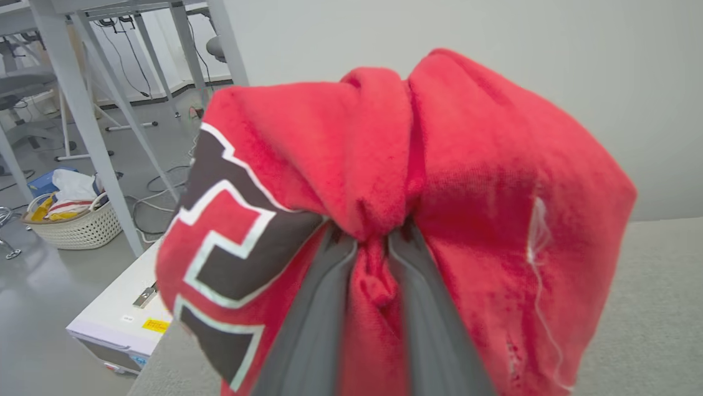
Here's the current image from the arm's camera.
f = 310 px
**Question:** Distance of pixel (154, 88) relative to pixel (40, 179), in inches? Return JSON.
**Answer:** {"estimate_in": 53.0}

**Question:** How much farther away does pixel (105, 119) sit than pixel (529, 78), in inches? Return JSON.
**Answer:** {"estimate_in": 72.9}

**Question:** Find the distance between pixel (677, 316) and the camera. Give it in inches. Return JSON.
**Answer:** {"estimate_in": 10.0}

**Question:** depth of pixel (40, 179)
Give it in inches. Return JSON.
**Answer:** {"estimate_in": 45.0}

**Question:** Pixel (677, 316) is how far from pixel (105, 119), in inches? Return JSON.
**Answer:** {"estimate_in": 121.4}

